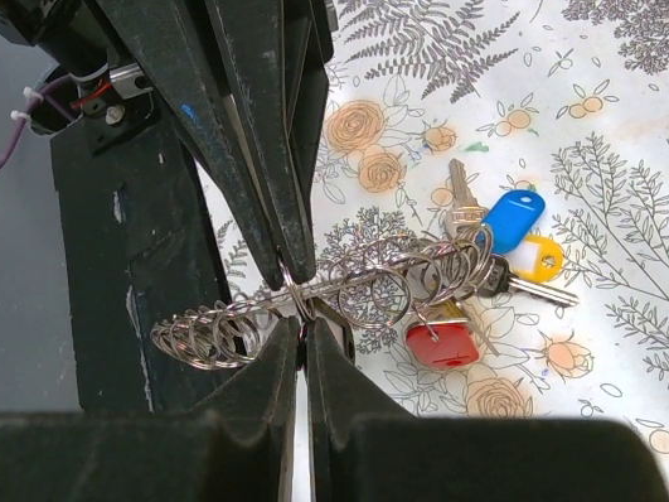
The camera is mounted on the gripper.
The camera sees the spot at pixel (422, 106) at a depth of 30.9 centimeters.
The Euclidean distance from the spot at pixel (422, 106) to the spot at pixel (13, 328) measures 34.2 centimeters.
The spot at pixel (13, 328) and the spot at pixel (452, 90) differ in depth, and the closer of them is the spot at pixel (452, 90).
